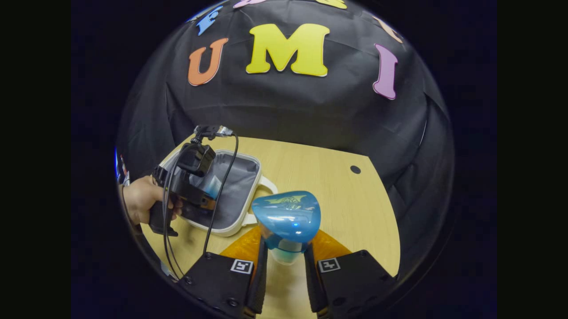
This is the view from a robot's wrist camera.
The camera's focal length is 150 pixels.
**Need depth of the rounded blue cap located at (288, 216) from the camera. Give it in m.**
~0.081 meters

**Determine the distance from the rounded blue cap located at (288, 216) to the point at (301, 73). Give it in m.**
~0.681 meters

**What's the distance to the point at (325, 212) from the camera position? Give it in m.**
~0.416 meters

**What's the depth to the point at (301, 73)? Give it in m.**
~0.501 meters

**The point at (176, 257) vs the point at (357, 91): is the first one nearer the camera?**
yes

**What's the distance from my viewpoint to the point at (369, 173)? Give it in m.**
~0.577 meters

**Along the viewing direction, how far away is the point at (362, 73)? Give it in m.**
~0.436 meters

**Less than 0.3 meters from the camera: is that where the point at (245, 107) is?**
no

